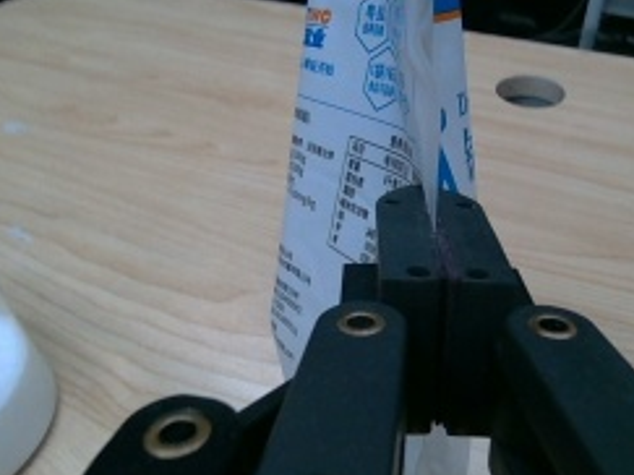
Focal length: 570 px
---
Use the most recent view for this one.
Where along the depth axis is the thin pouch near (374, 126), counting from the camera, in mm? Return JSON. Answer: {"value_mm": 119}
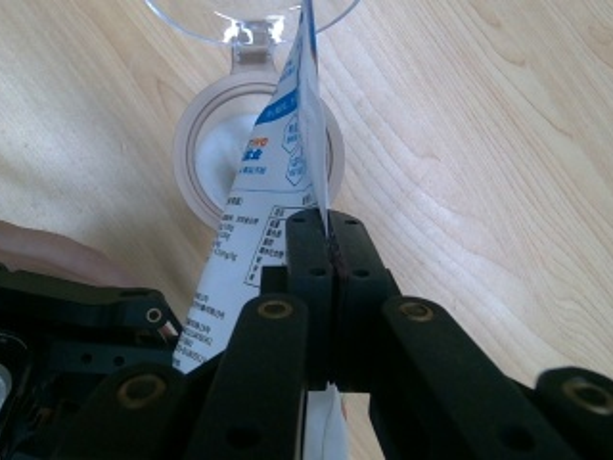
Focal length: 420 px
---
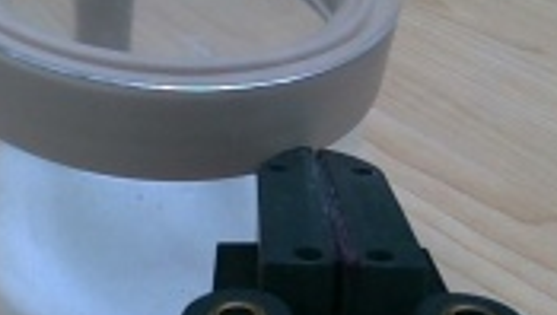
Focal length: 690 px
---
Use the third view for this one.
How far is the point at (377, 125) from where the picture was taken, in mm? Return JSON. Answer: {"value_mm": 245}
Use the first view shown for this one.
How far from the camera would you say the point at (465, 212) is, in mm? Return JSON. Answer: {"value_mm": 101}
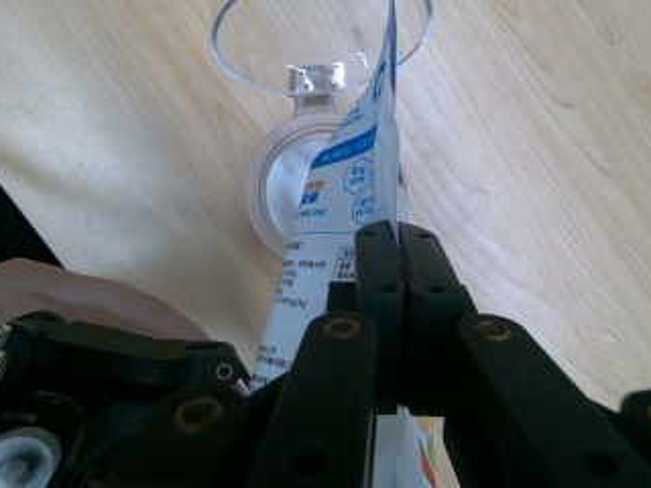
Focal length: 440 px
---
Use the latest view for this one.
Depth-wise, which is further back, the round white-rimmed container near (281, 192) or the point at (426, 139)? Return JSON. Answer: {"value": "point at (426, 139)"}
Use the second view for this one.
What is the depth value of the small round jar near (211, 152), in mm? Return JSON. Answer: {"value_mm": 188}
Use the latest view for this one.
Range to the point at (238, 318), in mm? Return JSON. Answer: {"value_mm": 305}
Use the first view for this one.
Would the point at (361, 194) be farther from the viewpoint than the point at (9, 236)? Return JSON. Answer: {"value": false}
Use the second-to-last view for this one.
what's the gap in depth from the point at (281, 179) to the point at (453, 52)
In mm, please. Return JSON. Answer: {"value_mm": 192}
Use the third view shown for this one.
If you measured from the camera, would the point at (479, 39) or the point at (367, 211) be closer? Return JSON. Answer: {"value": "point at (367, 211)"}
